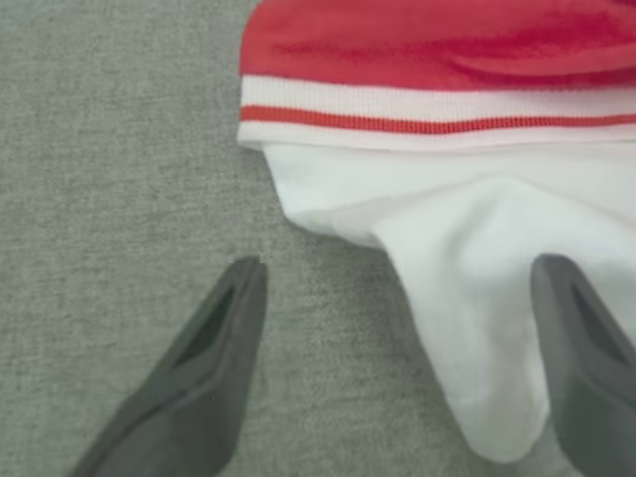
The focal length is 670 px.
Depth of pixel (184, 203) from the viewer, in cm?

15.4

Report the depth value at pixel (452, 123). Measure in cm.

15.1

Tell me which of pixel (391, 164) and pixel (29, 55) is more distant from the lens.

pixel (29, 55)

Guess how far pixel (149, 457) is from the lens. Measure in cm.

7.4

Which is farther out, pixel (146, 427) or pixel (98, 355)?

pixel (98, 355)

